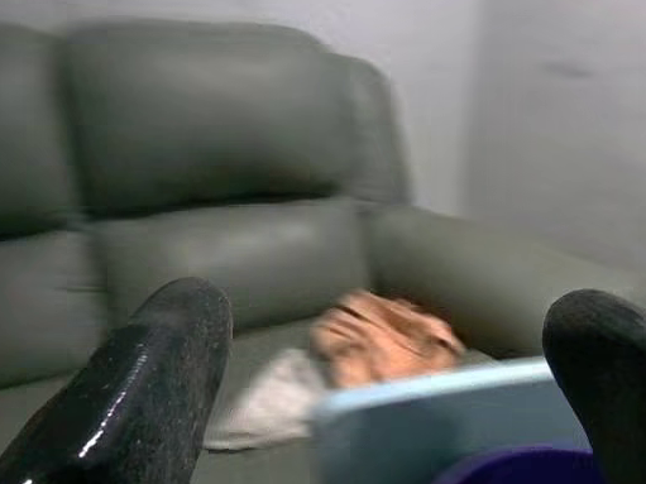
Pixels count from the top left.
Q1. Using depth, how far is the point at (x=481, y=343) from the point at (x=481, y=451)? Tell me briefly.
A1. Between the point at (x=481, y=343) and the point at (x=481, y=451), the distance is 387 mm.

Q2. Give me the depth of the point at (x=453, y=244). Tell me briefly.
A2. The point at (x=453, y=244) has a depth from the camera of 936 mm.

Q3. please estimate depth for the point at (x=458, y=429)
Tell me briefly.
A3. The point at (x=458, y=429) lies at roughly 440 mm from the camera.

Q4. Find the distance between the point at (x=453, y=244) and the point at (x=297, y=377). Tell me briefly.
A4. Straight-line distance, the point at (x=453, y=244) to the point at (x=297, y=377): 375 mm.

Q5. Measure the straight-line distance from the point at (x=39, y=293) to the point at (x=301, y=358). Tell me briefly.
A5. The estimated distance from the point at (x=301, y=358) to the point at (x=39, y=293) is 438 mm.

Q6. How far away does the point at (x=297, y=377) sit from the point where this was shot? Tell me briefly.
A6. The camera is separated from the point at (x=297, y=377) by 801 mm.

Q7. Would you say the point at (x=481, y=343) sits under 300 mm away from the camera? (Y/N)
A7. N.

